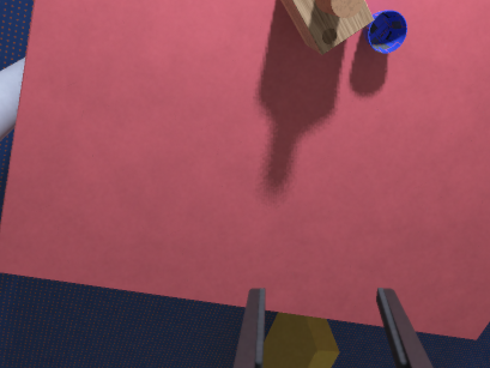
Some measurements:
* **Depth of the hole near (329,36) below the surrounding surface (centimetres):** 0.8
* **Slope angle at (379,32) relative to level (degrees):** 1
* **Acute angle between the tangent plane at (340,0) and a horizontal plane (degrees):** 0
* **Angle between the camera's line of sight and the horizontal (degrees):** 61
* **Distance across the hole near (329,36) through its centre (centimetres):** 1.8
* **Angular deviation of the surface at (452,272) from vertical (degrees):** 90
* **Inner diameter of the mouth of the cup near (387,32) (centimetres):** 5.0
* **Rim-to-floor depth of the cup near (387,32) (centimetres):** 3.3
